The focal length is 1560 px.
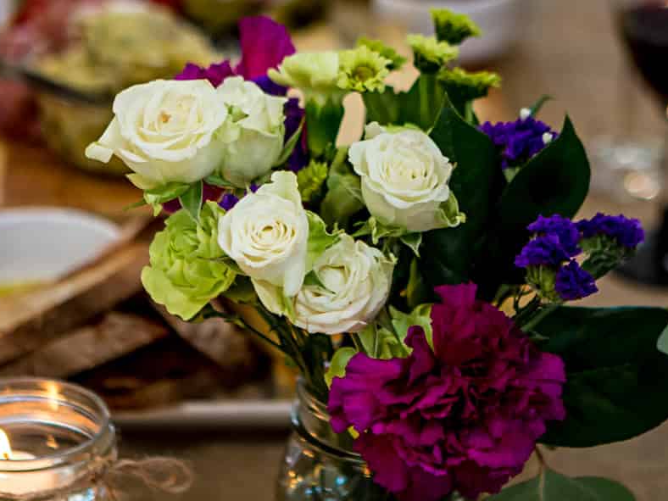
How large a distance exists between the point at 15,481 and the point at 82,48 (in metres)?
0.58

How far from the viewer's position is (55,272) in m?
1.01

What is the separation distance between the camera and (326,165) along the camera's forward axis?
0.64m

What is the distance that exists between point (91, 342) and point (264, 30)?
0.25 metres

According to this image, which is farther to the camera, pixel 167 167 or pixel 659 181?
pixel 659 181

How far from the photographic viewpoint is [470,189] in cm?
63

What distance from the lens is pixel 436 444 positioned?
576mm

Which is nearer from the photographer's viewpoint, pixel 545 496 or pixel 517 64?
pixel 545 496

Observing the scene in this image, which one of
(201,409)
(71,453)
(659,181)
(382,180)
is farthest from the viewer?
(659,181)

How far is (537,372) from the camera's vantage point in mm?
597

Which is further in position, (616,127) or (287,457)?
(616,127)

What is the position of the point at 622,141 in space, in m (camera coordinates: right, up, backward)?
(0.24, 0.09, -1.31)

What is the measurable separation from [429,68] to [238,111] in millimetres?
92

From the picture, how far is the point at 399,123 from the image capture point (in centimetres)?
66

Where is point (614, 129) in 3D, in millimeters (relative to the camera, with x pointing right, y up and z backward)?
(243, 105, -1345)

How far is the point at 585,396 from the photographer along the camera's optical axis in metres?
0.65

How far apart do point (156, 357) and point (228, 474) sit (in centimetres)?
8

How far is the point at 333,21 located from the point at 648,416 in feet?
2.51

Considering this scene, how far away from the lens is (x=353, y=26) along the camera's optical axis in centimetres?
133

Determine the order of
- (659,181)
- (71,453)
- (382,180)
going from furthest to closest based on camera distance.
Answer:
(659,181), (71,453), (382,180)

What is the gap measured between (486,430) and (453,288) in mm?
54

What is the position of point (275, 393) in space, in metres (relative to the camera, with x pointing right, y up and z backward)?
(-0.03, -0.08, -0.92)

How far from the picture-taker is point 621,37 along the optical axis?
3.72 ft
